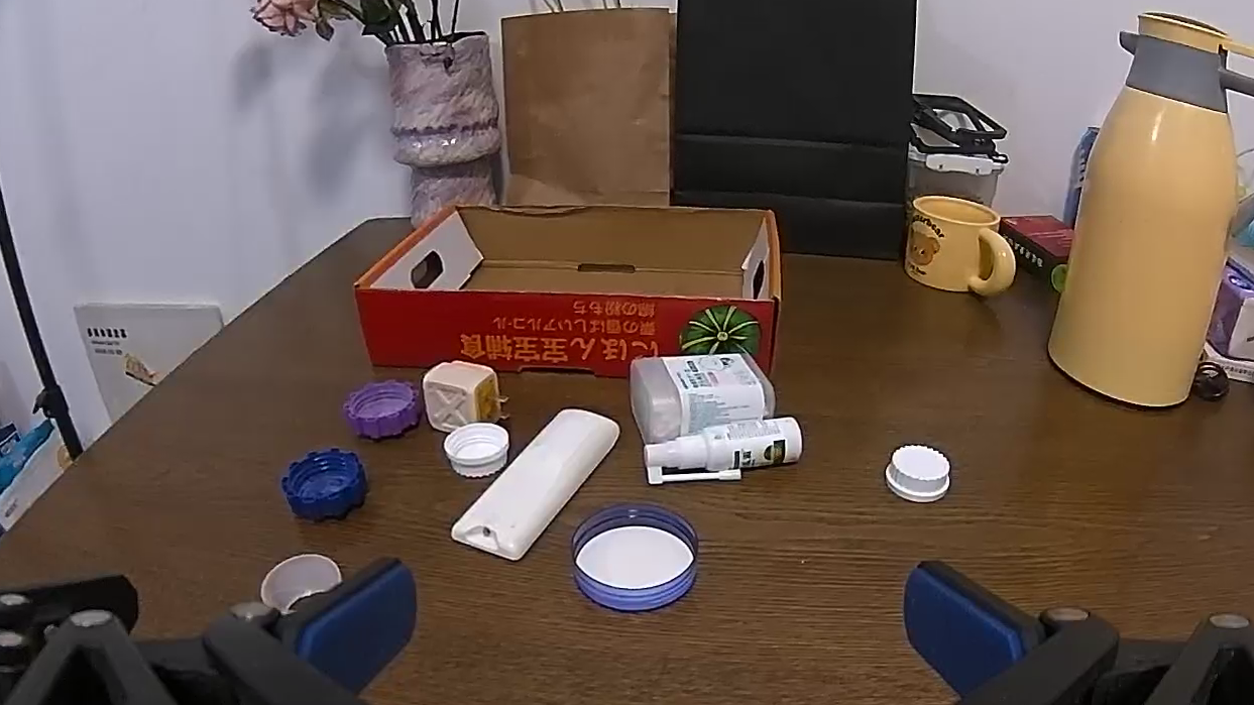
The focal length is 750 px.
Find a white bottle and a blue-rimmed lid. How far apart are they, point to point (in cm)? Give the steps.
White bottle: pixel (724, 450), depth ≈ 45.5 cm
Blue-rimmed lid: pixel (636, 550), depth ≈ 40.2 cm
Gap across the image ≈ 7.2 cm
Depth gap = 45.5 - 40.2 = 5.3 cm
Straight-line distance = √(gap across the image² + depth gap²) = √(7.2² + 5.3²) = 8.9 cm
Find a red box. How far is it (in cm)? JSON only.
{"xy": [495, 295], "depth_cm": 54.2}
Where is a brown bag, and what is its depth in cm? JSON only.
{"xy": [585, 77], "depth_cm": 80.8}
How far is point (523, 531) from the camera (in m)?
0.405
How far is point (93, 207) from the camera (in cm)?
103.8
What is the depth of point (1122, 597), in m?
0.356
